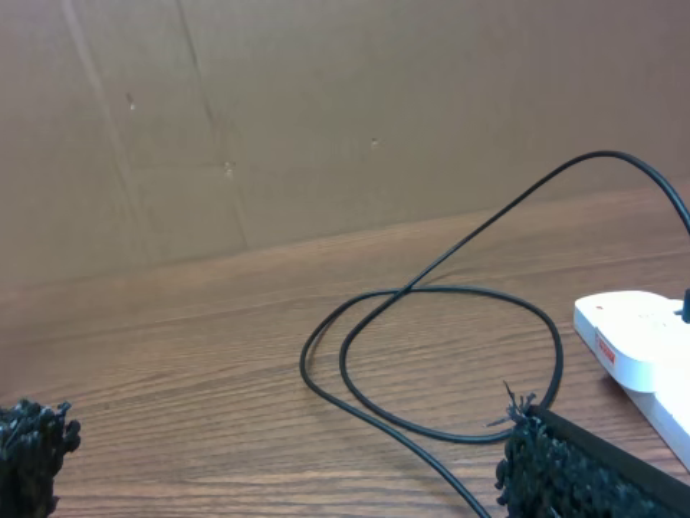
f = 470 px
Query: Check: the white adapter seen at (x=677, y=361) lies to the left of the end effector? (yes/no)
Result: no
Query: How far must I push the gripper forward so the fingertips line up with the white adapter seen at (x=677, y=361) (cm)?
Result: It's 13.8 centimeters.
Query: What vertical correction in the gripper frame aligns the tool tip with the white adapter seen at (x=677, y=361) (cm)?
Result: Go 8.7 centimeters down.
